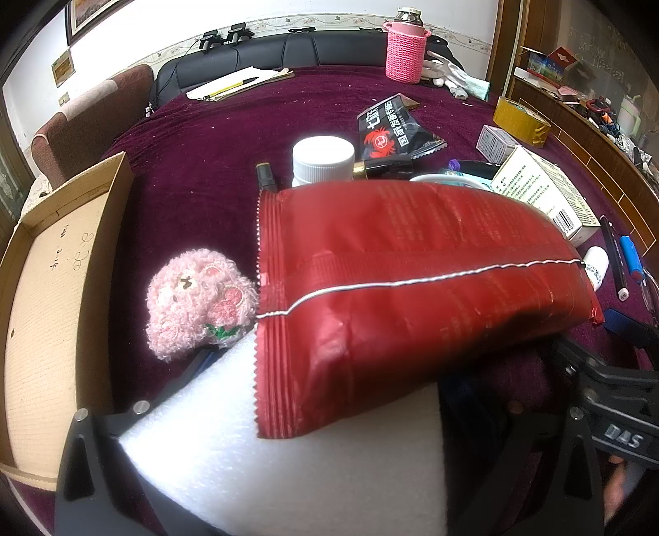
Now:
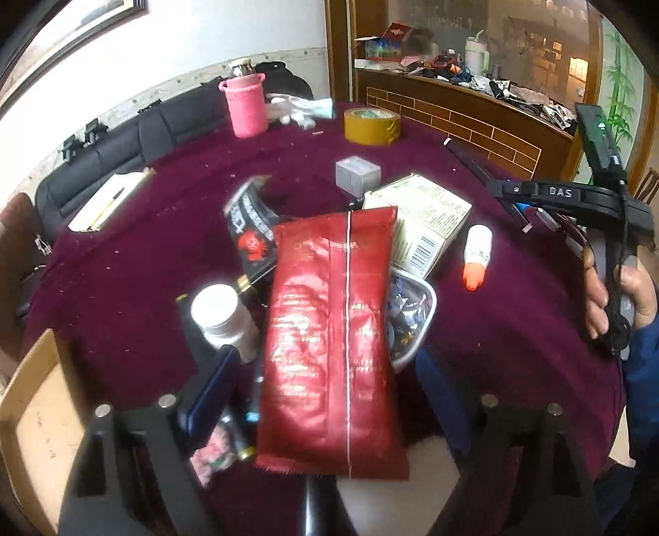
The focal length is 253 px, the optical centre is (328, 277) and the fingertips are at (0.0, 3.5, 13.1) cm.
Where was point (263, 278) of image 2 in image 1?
[381, 168]
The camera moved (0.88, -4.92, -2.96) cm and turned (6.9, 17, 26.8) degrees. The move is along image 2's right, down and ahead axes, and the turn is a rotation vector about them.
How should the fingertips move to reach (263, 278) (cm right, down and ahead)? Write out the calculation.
Same point in image 1: (381, 168)
Lens distortion: too large to triangulate
Depth: about 18.9 cm
Right of the camera = (x - centre x) * depth / focal length = (263 - 328) * 18.9 / 253 = -4.9 cm
Down from the camera = (y - centre y) * depth / focal length = (278 - 277) * 18.9 / 253 = 0.1 cm
From the fingertips = (right, down, depth) - fingertips = (-4.9, 0.1, 18.9) - (0.0, 3.5, 13.1) = (-4.9, -3.4, 5.8) cm
Is that point where the fingertips would close? no
